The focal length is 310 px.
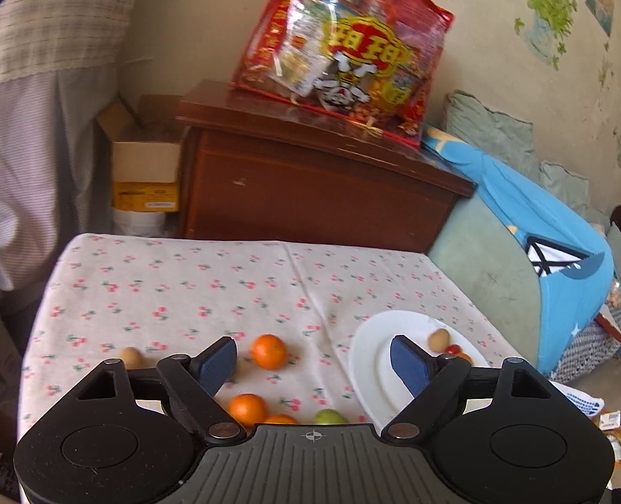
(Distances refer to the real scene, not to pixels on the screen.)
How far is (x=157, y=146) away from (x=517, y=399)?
1.776 ft

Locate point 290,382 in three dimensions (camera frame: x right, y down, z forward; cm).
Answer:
(-1.9, 11.8, 25.9)

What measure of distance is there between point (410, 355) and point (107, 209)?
0.566m

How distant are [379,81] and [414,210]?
0.243 m

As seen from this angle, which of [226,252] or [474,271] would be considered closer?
[226,252]

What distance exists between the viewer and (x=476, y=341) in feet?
1.285

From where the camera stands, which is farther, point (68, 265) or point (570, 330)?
point (570, 330)

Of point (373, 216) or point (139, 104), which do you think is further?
point (139, 104)

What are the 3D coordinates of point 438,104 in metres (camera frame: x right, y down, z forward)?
(0.354, -0.418, 0.737)

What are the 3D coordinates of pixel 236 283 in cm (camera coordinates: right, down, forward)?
(-8.4, 3.6, 34.3)

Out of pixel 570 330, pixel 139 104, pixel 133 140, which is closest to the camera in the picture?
pixel 570 330

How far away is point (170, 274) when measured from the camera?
0.318 meters

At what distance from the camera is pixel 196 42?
0.574 meters

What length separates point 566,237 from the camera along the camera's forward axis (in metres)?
0.322

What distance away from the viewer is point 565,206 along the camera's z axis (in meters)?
0.343

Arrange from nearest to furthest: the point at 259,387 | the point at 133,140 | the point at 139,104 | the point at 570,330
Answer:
the point at 259,387, the point at 570,330, the point at 133,140, the point at 139,104

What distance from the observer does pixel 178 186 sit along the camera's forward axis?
512 mm

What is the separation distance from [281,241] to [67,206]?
36.0cm

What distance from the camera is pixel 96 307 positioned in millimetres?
244

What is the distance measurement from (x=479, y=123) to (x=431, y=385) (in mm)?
811

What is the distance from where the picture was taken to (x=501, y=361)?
1.161 ft

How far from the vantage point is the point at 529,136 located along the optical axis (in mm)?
841

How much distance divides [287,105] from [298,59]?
0.091 m
